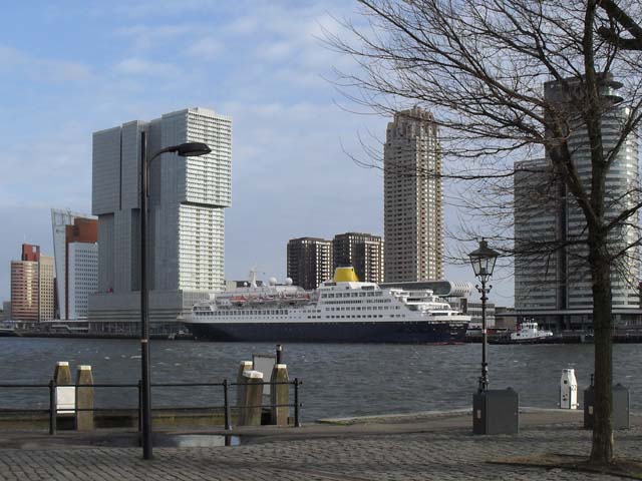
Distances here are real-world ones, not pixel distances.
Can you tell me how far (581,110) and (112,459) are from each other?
787cm

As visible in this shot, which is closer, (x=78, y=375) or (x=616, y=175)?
(x=616, y=175)

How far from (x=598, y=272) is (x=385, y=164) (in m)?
3.07

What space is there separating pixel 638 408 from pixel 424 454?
65.2 ft

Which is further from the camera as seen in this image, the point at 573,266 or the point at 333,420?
the point at 333,420

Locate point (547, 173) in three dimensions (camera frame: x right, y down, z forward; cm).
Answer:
(314, -93, 1245)

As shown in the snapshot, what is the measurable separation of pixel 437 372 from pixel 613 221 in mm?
49595

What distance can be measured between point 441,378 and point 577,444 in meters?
39.6

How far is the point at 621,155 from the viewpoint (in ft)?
43.5

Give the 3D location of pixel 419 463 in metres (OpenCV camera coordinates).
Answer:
(1.34, 3.03, 12.20)

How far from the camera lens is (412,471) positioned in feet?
37.8

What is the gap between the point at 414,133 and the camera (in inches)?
470

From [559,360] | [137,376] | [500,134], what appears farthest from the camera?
[559,360]

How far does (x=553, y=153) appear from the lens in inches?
460

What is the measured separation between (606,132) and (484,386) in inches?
259

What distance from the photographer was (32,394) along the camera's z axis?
39719mm

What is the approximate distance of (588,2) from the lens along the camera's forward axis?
11242mm

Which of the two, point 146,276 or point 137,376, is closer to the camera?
point 146,276

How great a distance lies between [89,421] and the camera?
62.1 feet

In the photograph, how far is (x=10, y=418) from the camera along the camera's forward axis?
727 inches

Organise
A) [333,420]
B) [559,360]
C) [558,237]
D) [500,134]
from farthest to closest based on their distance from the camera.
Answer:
[559,360] → [333,420] → [558,237] → [500,134]

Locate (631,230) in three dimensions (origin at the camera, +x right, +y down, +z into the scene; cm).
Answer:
(473, -15, 1368)

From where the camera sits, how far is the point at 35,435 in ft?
52.9
